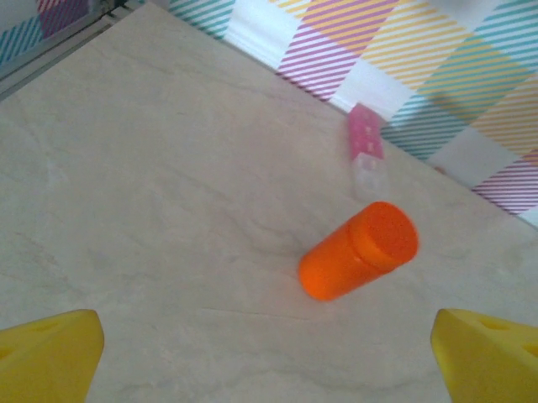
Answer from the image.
A hand reaching in from which edge of the photo is more likely to knock the vial @ <357, 252>, left or right?
[A] left
[B] right
[B]
Which way should the camera turn, right or left, for the slim pink tube @ <366, 143> to leave the frame before whatever is at the centre of the current view does?
[A] left
[B] right
[A]
If a radar at the camera scanned the scene, which of the slim pink tube @ <366, 143> or the vial @ <357, 252> would give the shorter echo delay?
[A] the slim pink tube
[B] the vial
[B]
